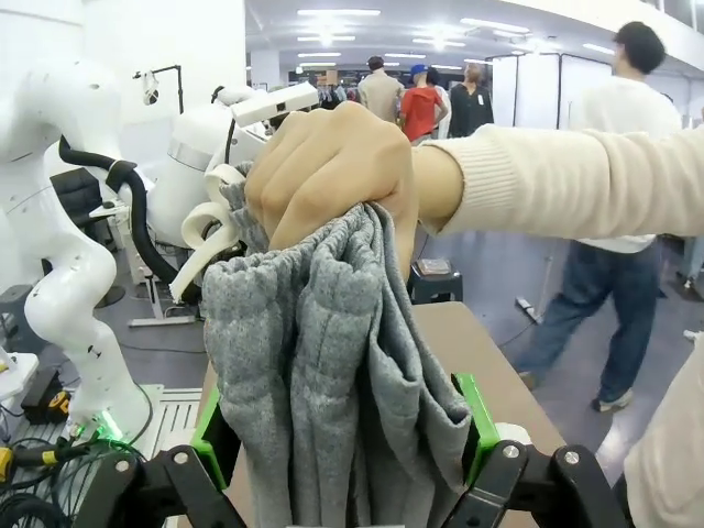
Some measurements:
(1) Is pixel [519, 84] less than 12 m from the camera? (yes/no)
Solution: Yes
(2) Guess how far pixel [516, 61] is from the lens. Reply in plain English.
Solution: Pixel [516, 61] is at a depth of 5.01 m.
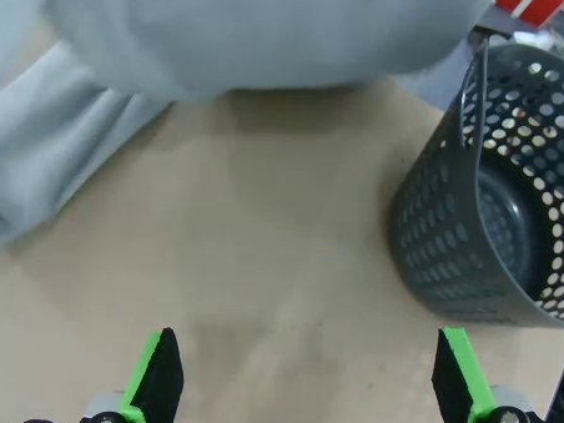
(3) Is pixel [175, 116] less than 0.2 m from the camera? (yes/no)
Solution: No
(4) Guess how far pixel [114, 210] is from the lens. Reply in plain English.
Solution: Pixel [114, 210] is at a depth of 0.44 m.
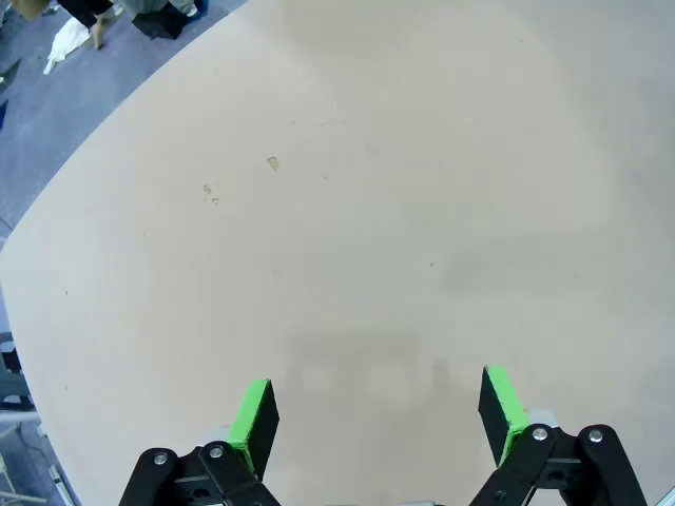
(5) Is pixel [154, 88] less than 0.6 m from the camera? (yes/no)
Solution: Yes
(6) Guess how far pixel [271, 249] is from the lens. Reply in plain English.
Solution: Pixel [271, 249] is at a depth of 0.27 m.
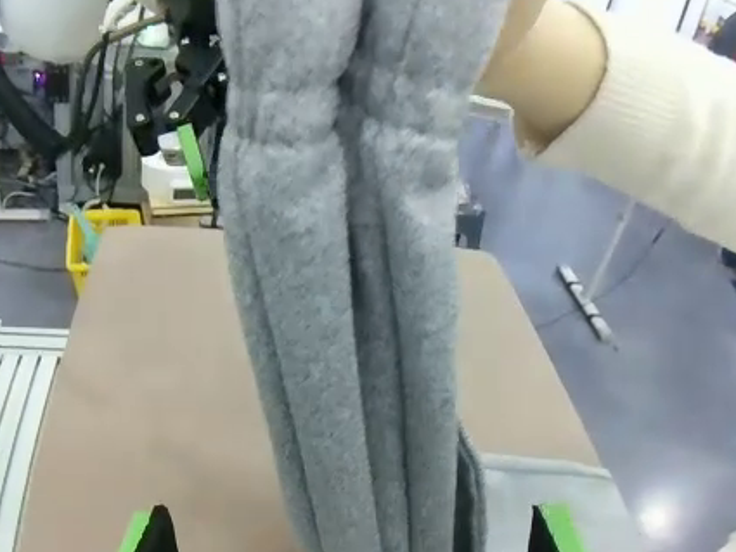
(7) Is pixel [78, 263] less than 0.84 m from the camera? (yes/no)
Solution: No
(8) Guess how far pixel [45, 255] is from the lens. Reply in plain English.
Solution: Pixel [45, 255] is at a depth of 2.16 m.
